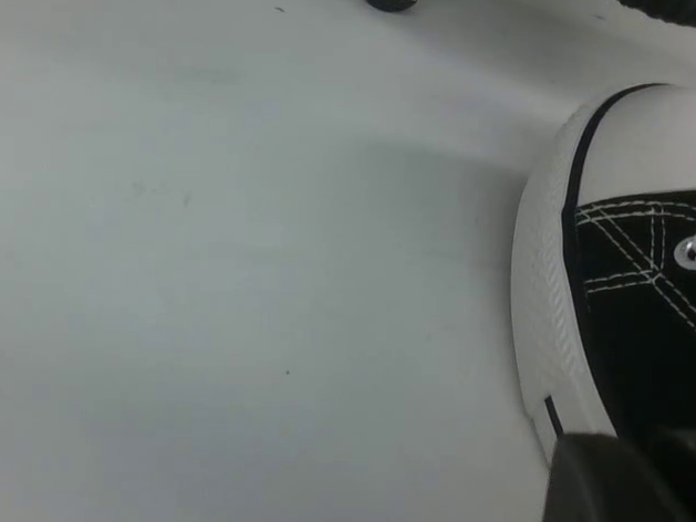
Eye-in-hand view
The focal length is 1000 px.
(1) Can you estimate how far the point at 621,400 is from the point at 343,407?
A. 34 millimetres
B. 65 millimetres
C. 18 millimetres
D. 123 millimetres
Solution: B
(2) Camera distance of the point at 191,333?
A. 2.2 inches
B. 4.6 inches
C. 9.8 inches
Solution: C
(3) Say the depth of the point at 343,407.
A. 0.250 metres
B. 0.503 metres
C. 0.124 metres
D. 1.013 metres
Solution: A
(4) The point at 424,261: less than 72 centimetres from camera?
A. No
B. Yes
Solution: B
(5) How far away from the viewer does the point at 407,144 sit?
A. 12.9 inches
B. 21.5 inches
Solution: A
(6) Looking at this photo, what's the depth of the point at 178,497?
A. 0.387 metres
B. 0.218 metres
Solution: B
